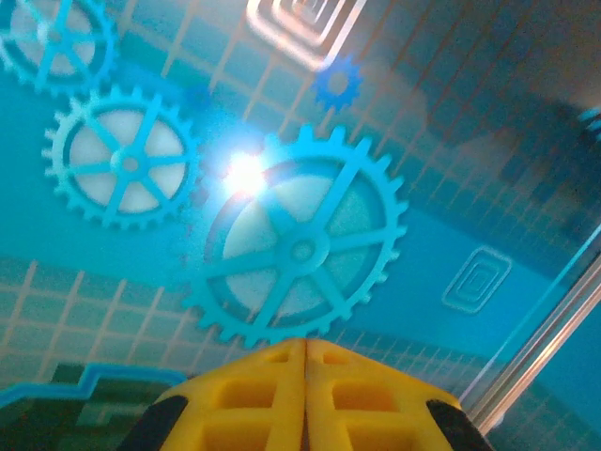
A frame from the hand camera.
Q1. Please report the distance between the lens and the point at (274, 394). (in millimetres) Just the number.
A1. 70

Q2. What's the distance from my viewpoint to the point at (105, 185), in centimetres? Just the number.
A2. 31.0

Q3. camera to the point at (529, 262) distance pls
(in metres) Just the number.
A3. 0.612

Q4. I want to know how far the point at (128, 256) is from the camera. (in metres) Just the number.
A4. 0.346

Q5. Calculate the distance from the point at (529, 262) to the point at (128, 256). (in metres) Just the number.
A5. 0.612

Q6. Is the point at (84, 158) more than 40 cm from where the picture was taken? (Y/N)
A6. N.

